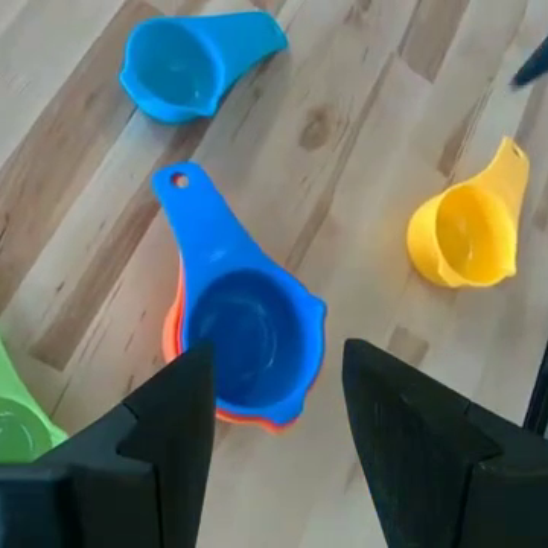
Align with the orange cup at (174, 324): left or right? left
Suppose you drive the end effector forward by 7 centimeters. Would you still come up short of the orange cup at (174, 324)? Yes.
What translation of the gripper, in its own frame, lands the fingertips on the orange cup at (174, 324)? 4.4 centimeters to the left / 5.2 centimeters down / 12.9 centimeters forward.
